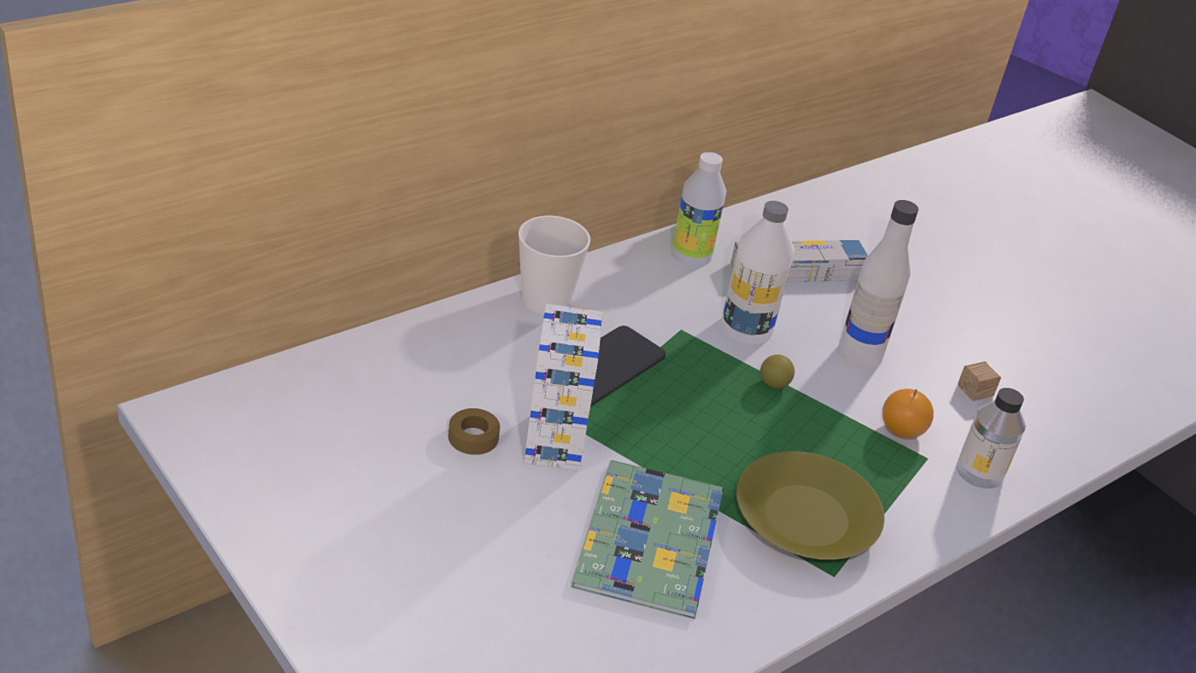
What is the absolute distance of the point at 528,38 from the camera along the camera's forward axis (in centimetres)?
191.1

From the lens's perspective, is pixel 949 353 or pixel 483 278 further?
pixel 483 278

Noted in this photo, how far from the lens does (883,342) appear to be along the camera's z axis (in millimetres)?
1787

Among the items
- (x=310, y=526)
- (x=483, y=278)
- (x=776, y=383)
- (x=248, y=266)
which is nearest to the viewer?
(x=310, y=526)

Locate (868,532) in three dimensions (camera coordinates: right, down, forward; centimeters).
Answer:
(29.9, 21.7, 155.1)

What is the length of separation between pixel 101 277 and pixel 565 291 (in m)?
0.570

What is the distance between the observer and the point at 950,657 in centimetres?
228.2

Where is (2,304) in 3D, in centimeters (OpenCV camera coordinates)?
(-113.0, -6.1, 266.3)

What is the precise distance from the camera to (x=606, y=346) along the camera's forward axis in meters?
1.762

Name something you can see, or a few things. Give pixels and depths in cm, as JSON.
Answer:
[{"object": "bottle", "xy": [993, 440], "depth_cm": 161.4}, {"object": "box", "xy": [563, 386], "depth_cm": 151.6}]

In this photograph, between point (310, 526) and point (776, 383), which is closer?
point (310, 526)

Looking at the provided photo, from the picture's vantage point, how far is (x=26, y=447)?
93.82 inches

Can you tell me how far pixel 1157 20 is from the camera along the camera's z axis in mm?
2396

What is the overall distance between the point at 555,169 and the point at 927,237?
0.560 meters

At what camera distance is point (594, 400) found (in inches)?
66.12

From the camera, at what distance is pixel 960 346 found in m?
1.873

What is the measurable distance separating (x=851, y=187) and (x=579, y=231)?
0.555 metres

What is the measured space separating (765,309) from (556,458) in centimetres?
37.1
